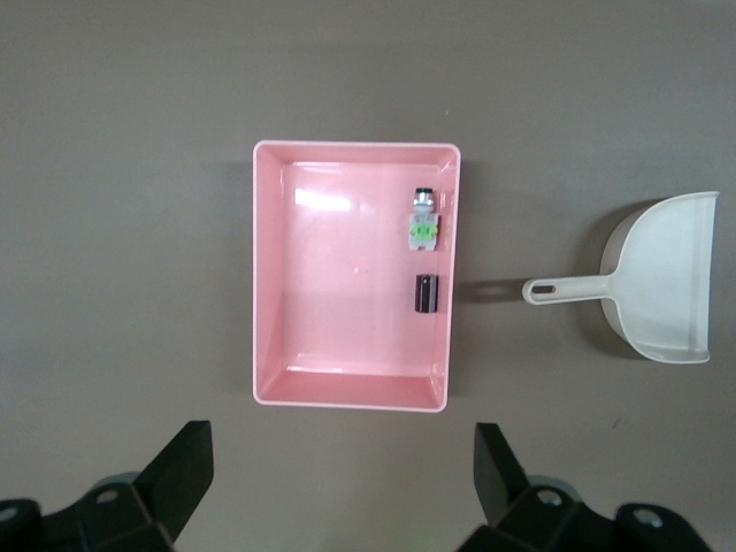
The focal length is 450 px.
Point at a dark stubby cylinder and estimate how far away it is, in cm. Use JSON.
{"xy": [426, 292], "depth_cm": 61.8}
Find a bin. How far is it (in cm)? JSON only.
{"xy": [271, 276], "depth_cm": 59.7}
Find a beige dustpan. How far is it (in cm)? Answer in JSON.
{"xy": [673, 282], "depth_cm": 61.9}
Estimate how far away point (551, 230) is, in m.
0.619
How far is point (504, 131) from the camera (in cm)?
60.6
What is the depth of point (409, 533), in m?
0.673
